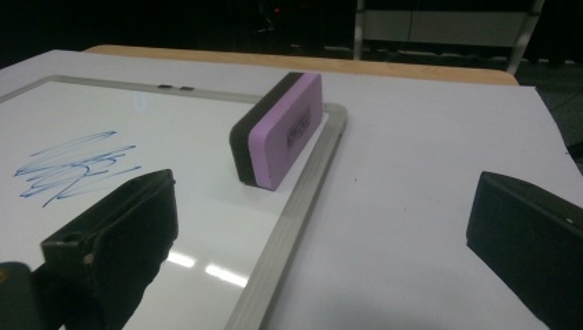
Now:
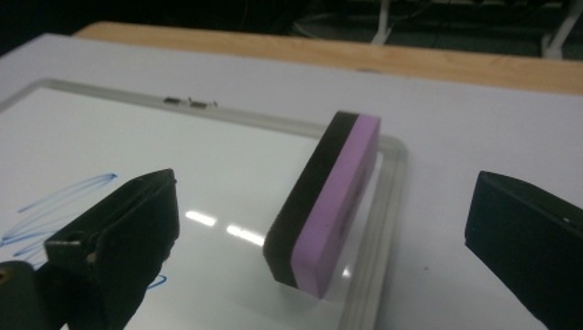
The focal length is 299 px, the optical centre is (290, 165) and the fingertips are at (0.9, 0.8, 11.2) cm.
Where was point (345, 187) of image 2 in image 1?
[288, 105]
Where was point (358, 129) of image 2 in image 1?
[302, 80]
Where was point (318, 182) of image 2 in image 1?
[270, 103]
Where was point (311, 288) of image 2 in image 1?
[264, 172]
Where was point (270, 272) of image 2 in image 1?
[235, 169]
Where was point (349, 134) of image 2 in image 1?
[296, 82]
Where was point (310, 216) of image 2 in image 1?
[263, 117]
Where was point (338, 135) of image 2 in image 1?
[288, 83]
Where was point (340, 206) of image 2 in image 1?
[284, 114]
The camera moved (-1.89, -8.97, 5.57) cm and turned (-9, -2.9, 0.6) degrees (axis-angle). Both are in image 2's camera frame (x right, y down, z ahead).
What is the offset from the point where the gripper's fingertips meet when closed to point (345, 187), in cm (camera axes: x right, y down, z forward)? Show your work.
In image 1: (288, 105)
Lens distortion: small
With the camera's turn undone = (288, 105) rotated by (9, 2.9, -0.6) degrees = (303, 54)
Parallax in y = 54 − 187 = -133 px
Pixels from centre = 54 − 165 = -111 px
Depth = (focal length × move down − pixels from centre × move ahead) ÷ parallax = (299 × (-8.97) − (-111) × 5.57) ÷ (-133) = (-2682.03 − (-618.27)) ÷ (-133) = -2063.76 ÷ (-133) = 15.5 cm
Right of the camera = (x − centre x) × depth ÷ focal length = (345 − 290) × 15.5 ÷ 299 = 2.9 cm
Down from the camera = (y − centre y) × depth ÷ focal length = (187 − 165) × 15.5 ÷ 299 = 1.1 cm
Offset = (right, down, depth) − fingertips = (2.9, 1.1, 15.5) − (0.9, 0.8, 11.2) = (2.0, 0.3, 4.3) cm
Is that point where the fingertips would close? no
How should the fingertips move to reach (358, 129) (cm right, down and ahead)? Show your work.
In image 1: (302, 80)
Lens distortion: small
With the camera's turn undone = (302, 80) rotated by (9, 2.9, -0.6) degrees = (317, 26)
Parallax in y = 26 − 129 = -103 px
Pixels from centre = 26 − 165 = -139 px
Depth = (focal length × move down − pixels from centre × move ahead) ÷ parallax = (299 × (-8.97) − (-139) × 5.57) ÷ (-103) = (-2682.03 − (-774.23)) ÷ (-103) = -1907.8 ÷ (-103) = 18.5 cm
Right of the camera = (x − centre x) × depth ÷ focal length = (358 − 290) × 18.5 ÷ 299 = 4.2 cm
Down from the camera = (y − centre y) × depth ÷ focal length = (129 − 165) × 18.5 ÷ 299 = -2.2 cm
Offset = (right, down, depth) − fingertips = (4.2, -2.2, 18.5) − (0.9, 0.8, 11.2) = (3.3, -3.0, 7.3) cm
Is that point where the fingertips would close? no
